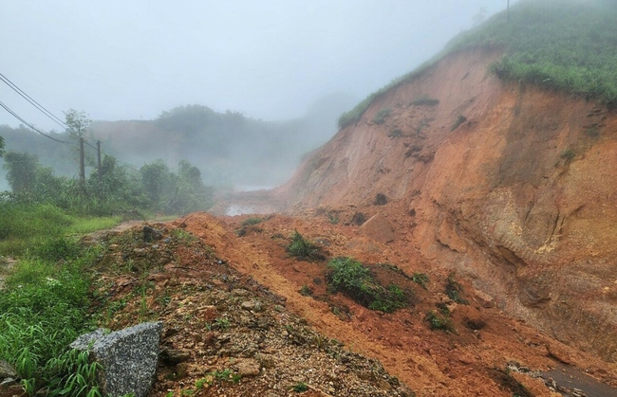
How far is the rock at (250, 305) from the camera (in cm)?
480.1
